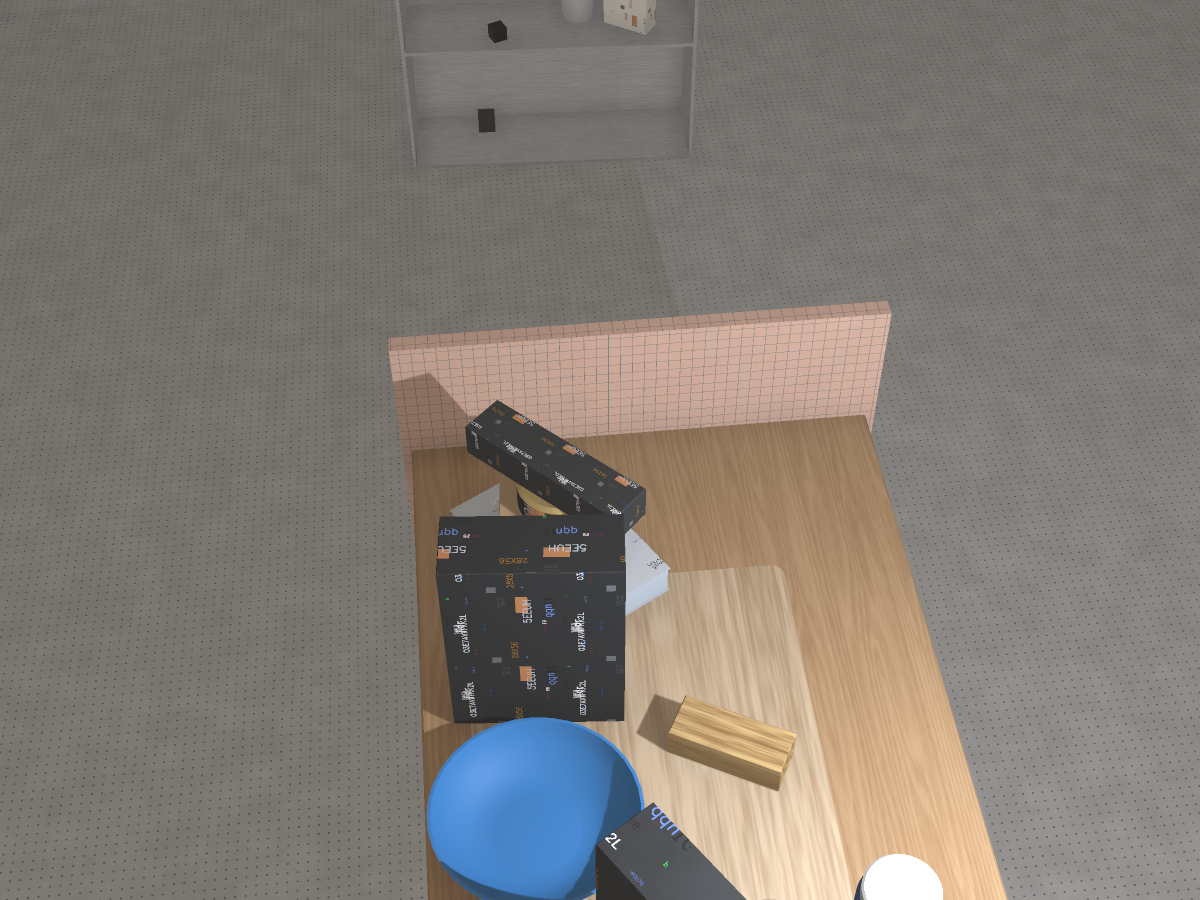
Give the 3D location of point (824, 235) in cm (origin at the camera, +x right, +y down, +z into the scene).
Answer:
(43.4, -41.4, 318.3)

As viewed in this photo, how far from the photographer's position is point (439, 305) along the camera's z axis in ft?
10.019

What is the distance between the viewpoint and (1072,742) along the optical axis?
94.91 inches

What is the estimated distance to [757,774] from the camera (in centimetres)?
150.6

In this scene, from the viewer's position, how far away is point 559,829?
1.483 m

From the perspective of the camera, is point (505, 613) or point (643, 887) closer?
point (643, 887)

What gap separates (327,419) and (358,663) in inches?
20.63

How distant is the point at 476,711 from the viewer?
1.548m

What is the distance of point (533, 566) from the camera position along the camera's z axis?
140.0 cm

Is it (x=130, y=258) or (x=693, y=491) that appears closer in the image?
(x=693, y=491)

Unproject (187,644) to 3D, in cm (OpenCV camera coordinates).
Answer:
(-63.5, 29.9, 253.7)

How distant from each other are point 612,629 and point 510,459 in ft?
0.724

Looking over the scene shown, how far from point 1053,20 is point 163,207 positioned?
1.981 m

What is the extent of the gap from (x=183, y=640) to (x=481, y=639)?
121.1 centimetres

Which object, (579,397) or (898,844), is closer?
(898,844)

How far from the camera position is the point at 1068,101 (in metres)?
3.473

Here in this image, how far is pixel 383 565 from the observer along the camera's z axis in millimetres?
2640
